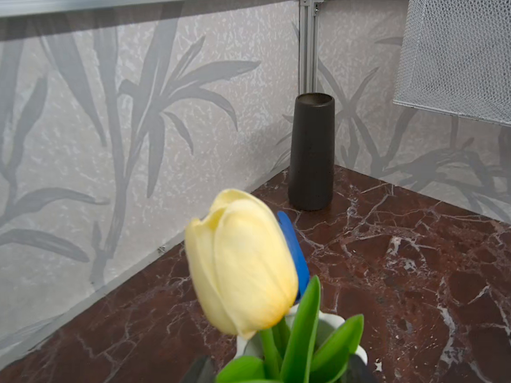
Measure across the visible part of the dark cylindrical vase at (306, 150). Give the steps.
Actual size ≈ 8.3 cm
Edges: (291, 150), (334, 152)
Size in the image = √((334 − 291)² + (152 − 150)²) = 43 px
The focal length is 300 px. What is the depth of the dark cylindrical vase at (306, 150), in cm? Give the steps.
Depth = focal length × actual size / size in the image = 300 × 8.3 / 43 = 57.9 cm
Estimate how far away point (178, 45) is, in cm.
49.9
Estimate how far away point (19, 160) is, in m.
0.380
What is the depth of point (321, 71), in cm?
76.0
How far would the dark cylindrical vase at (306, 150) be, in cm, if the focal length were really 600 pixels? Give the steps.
Depth = focal length × actual size / size in the image = 600 × 8.3 / 43 = 115.8 cm
